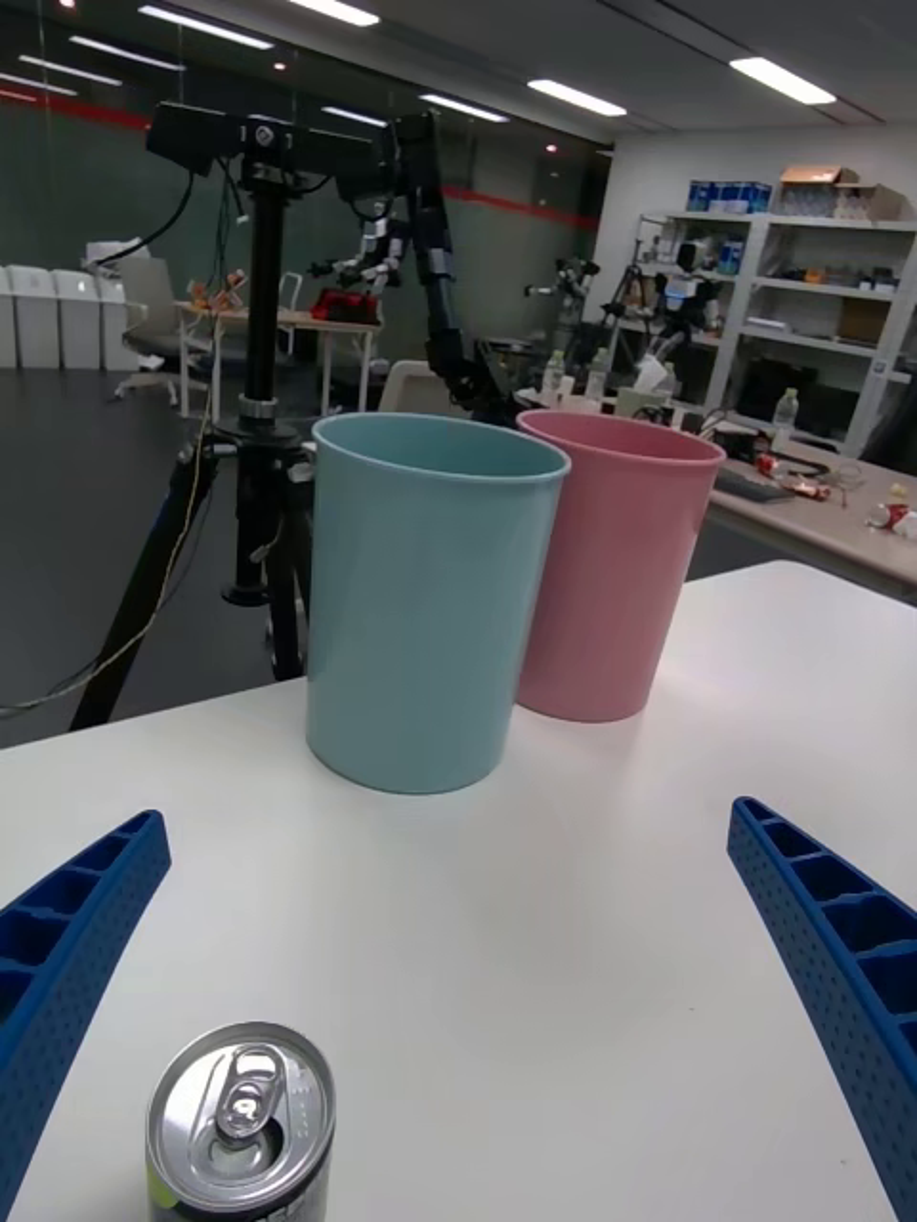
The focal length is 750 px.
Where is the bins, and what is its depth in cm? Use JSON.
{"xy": [436, 598], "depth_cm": 43.7}
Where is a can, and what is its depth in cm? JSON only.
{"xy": [243, 1144], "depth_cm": 20.7}
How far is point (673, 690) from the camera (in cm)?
69.1
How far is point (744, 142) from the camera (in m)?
6.869
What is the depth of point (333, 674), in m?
0.482
